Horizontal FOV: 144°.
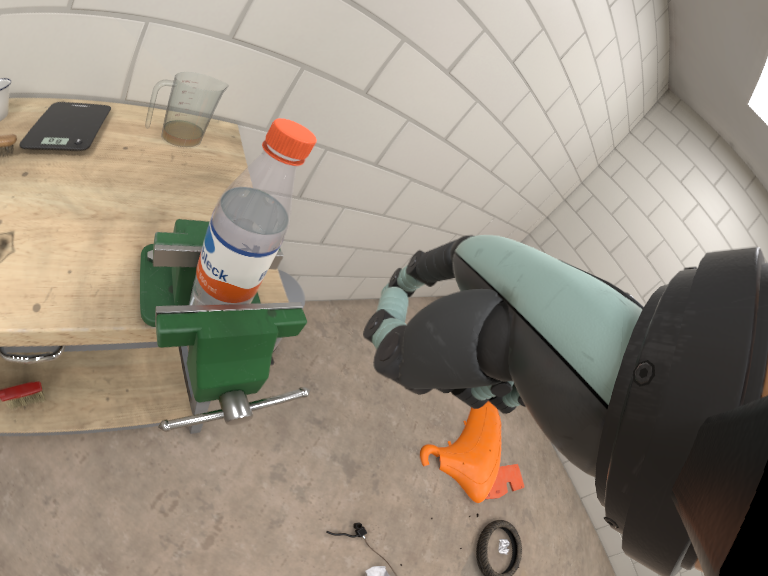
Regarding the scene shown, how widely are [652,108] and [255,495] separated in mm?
3632

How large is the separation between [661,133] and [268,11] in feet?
9.234

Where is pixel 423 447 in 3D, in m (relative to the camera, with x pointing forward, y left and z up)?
(1.491, -0.214, -0.865)

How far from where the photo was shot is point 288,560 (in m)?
0.773

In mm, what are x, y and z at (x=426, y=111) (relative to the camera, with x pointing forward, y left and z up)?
(985, -156, 648)

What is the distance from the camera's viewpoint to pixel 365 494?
45.21 inches

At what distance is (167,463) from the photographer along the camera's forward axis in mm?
769

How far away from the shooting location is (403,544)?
1.049 metres

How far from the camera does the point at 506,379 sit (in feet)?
0.245

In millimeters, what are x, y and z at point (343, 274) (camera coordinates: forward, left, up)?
(1664, 222, 74)

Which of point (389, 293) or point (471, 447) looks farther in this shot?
point (471, 447)

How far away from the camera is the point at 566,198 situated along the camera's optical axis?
2211 mm

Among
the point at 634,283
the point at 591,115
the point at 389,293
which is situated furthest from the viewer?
the point at 634,283

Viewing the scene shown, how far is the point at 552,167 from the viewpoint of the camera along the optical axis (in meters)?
1.700

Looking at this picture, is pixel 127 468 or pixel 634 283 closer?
pixel 127 468

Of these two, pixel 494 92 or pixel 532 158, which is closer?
pixel 494 92

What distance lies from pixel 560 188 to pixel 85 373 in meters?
2.884

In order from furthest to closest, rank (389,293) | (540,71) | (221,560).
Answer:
1. (540,71)
2. (221,560)
3. (389,293)

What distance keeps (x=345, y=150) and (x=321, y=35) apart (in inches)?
17.01

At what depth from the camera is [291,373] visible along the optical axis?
4.459ft

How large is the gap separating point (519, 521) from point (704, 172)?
2.931 m

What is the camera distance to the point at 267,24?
1.693 ft

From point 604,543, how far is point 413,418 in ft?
8.694
